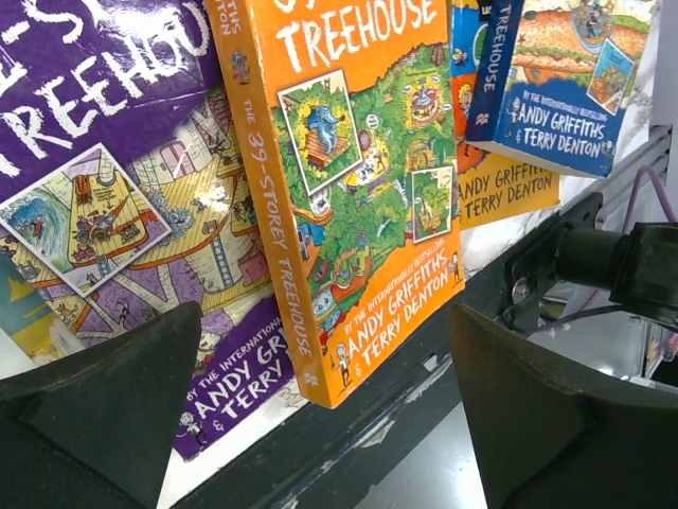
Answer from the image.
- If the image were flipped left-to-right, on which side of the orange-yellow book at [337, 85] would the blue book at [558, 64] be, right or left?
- left
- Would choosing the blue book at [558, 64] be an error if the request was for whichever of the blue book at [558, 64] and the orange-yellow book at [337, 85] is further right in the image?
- no
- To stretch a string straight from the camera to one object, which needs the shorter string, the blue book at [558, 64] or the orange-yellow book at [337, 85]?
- the orange-yellow book
